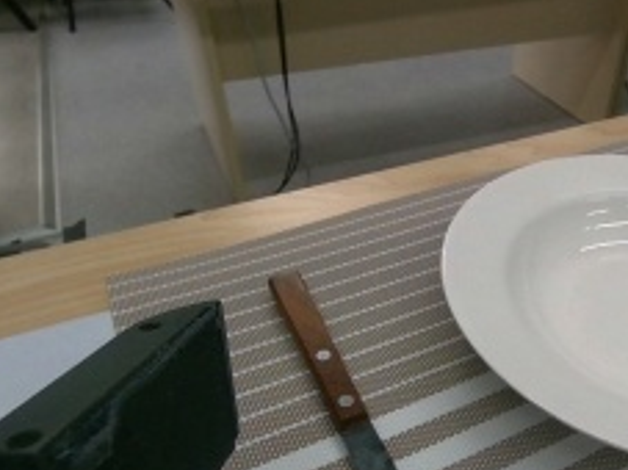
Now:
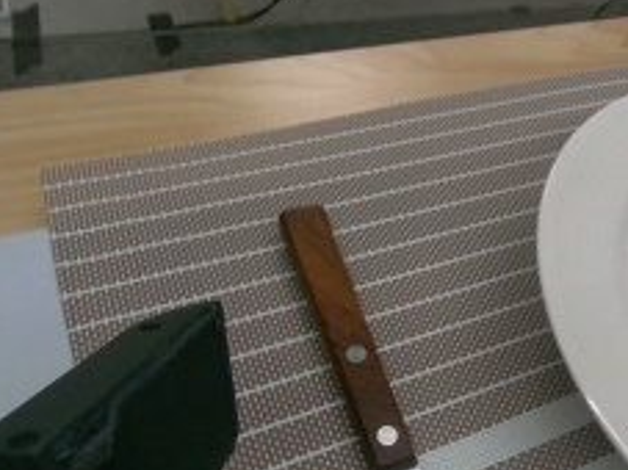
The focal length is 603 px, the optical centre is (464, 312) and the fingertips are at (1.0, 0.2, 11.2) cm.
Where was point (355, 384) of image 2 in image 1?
[323, 373]
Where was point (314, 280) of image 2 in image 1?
[293, 317]
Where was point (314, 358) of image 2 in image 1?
[296, 368]
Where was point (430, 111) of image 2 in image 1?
[379, 210]
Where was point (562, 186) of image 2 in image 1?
[460, 231]
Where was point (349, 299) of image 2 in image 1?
[318, 323]
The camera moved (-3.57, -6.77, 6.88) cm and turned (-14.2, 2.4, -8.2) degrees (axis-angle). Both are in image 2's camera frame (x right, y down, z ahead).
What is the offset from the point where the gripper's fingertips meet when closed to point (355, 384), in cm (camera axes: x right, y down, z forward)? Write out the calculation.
In image 1: (323, 373)
Lens distortion: small
Without the rotation = (323, 373) rotated by (14.2, -2.4, 8.2) degrees = (298, 200)
Parallax in y = 200 − 384 = -184 px
Pixels from centre = 200 − 312 = -112 px
Depth = (focal length × move down − pixels from centre × move ahead) ÷ parallax = (603 × (-6.77) − (-112) × 6.88) ÷ (-184) = (-4082.31 − (-770.56)) ÷ (-184) = -3311.75 ÷ (-184) = 18.0 cm
Right of the camera = (x − centre x) × depth ÷ focal length = (355 − 464) × 18.0 ÷ 603 = -3.3 cm
Down from the camera = (y − centre y) × depth ÷ focal length = (384 − 312) × 18.0 ÷ 603 = 2.1 cm
Offset = (right, down, depth) − fingertips = (-3.3, 2.1, 18.0) − (1.0, 0.2, 11.2) = (-4.3, 1.9, 6.8) cm
Between the fingers? no
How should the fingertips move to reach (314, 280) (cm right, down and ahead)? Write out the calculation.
In image 1: (293, 317)
Lens distortion: small
Without the rotation = (293, 317) rotated by (14.2, -2.4, 8.2) degrees = (271, 136)
Parallax in y = 136 − 280 = -144 px
Pixels from centre = 136 − 312 = -176 px
Depth = (focal length × move down − pixels from centre × move ahead) ÷ parallax = (603 × (-6.77) − (-176) × 6.88) ÷ (-144) = (-4082.31 − (-1210.88)) ÷ (-144) = -2871.43 ÷ (-144) = 19.9 cm
Right of the camera = (x − centre x) × depth ÷ focal length = (314 − 464) × 19.9 ÷ 603 = -5.0 cm
Down from the camera = (y − centre y) × depth ÷ focal length = (280 − 312) × 19.9 ÷ 603 = -1.1 cm
Offset = (right, down, depth) − fingertips = (-5.0, -1.1, 19.9) − (1.0, 0.2, 11.2) = (-6.0, -1.3, 8.7) cm
Between the fingers? no
